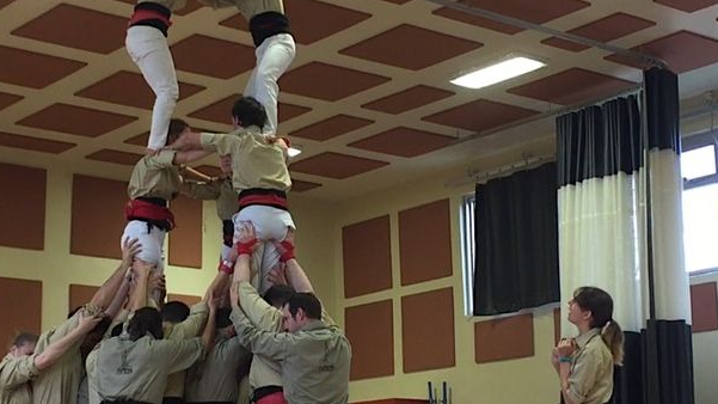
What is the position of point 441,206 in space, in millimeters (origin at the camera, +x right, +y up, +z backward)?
(1440, -73, -21485)

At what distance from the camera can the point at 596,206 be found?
17424 mm

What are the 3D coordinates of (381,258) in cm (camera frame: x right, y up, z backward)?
(41, -103, -2241)

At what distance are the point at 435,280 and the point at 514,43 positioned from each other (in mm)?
6521

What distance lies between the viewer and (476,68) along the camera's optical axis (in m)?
16.7

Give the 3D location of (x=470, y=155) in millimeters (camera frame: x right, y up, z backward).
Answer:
(1871, 774, -20704)

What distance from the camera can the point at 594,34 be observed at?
15.5 metres

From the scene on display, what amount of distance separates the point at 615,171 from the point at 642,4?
10.8ft

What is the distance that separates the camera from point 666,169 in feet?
54.3

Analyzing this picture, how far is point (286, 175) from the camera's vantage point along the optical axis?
825 cm

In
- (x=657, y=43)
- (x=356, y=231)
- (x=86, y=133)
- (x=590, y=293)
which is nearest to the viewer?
(x=590, y=293)

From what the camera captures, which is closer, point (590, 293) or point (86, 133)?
point (590, 293)

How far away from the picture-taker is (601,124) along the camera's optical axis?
17674mm

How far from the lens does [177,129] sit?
328 inches

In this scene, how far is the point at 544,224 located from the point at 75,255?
7.73m

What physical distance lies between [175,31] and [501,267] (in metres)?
7.38

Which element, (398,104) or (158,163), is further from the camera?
(398,104)

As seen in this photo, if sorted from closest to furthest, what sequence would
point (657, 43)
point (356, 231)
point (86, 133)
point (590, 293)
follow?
point (590, 293), point (657, 43), point (86, 133), point (356, 231)

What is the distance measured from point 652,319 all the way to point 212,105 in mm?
6888

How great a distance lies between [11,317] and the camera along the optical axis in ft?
64.4

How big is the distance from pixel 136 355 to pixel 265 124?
1.81 meters

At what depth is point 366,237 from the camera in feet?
74.8

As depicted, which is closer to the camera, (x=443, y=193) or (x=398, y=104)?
(x=398, y=104)
